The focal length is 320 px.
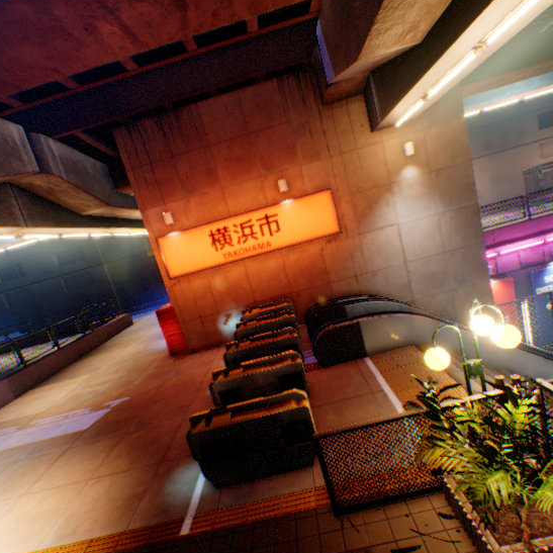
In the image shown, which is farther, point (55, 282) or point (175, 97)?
point (55, 282)

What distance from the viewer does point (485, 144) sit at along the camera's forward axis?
116ft

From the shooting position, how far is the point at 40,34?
531 centimetres

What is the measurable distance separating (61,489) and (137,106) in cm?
1178

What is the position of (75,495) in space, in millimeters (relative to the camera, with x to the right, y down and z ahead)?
(-3829, 4190, 5960)

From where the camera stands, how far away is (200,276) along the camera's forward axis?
12657 mm

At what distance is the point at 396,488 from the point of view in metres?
4.24

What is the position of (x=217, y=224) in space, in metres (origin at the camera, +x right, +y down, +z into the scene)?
(-2.18, -1.88, 12.19)

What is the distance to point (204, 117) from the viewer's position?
11876mm

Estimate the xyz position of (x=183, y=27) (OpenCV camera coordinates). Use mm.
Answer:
(-1665, -4435, 6060)

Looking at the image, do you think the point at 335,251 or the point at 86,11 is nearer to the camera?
the point at 86,11

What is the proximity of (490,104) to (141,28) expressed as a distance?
22065 millimetres

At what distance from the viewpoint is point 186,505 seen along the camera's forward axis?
4.96 metres

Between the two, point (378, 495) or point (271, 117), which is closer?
point (378, 495)

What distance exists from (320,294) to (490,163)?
112ft

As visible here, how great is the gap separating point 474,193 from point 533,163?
32635 mm

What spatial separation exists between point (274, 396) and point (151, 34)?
6.67 meters

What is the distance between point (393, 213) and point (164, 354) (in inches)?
434

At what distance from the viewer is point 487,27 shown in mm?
5988

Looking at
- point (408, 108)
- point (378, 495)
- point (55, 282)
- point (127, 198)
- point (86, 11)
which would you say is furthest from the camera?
point (55, 282)

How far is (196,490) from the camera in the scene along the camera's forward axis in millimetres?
5225

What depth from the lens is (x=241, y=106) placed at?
465 inches

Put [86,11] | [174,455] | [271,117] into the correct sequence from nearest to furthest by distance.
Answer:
[86,11]
[174,455]
[271,117]
